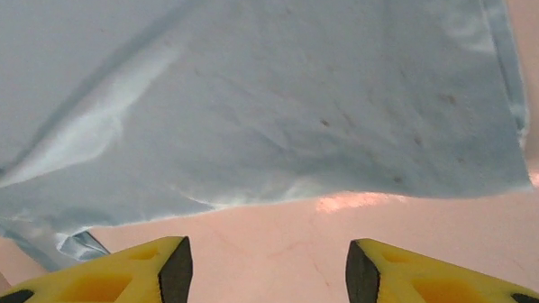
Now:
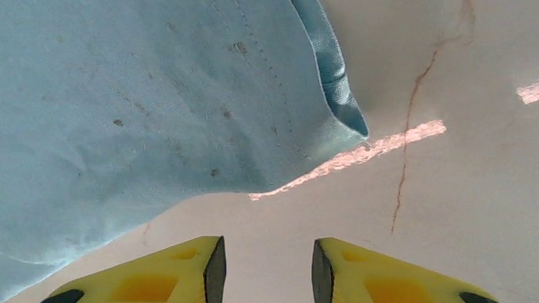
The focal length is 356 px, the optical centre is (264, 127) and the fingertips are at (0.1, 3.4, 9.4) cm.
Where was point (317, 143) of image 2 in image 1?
[498, 180]
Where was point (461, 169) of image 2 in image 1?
out of view
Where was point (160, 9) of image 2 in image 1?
[399, 60]
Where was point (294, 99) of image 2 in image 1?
[484, 144]
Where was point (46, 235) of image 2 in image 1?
[229, 185]
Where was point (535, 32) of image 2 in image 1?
out of view
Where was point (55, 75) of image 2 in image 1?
[291, 79]
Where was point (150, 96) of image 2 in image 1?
[360, 112]
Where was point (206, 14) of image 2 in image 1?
[433, 72]
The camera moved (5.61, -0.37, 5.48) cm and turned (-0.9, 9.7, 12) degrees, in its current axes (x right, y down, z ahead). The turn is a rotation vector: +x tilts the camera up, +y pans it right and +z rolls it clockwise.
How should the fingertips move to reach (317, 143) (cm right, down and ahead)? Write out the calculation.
Match in image 1: (498, 180)
Lens distortion: small
Corrected for the turn = (498, 180) rotated by (0.9, -9.7, -12) degrees = (424, 131)
Parallax in x = 424 − 317 = 107 px
Pixels from centre = 424 − 264 = 160 px
Depth = (focal length × move right − pixels from centre × move ahead) ÷ parallax = (356 × 5.61 − 160 × 5.48) ÷ 107 = (1997.16 − 876.8) ÷ 107 = 1120.36 ÷ 107 = 10.5 cm
Right of the camera = (x − centre x) × depth ÷ focal length = (317 − 264) × 10.5 ÷ 356 = 1.6 cm
Down from the camera = (y − centre y) × depth ÷ focal length = (143 − 127) × 10.5 ÷ 356 = 0.5 cm
Offset = (right, down, depth) − fingertips = (1.6, 0.5, 10.5) − (0.1, 3.4, 9.4) = (1.5, -2.9, 1.1) cm
Between the fingers? no
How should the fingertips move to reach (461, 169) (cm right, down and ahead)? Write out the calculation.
Match in image 1: out of view, so can't triangulate
Depth ≈ 11.1 cm
Right of the camera = (x − centre x) × depth ÷ focal length = (461 − 264) × 11.1 ÷ 356 = 6.1 cm
Down from the camera = (y − centre y) × depth ÷ focal length = (169 − 127) × 11.1 ÷ 356 = 1.3 cm
Offset = (right, down, depth) − fingertips = (6.1, 1.3, 11.1) − (0.1, 3.4, 9.4) = (6.0, -2.1, 1.7) cm
Between the fingers? no
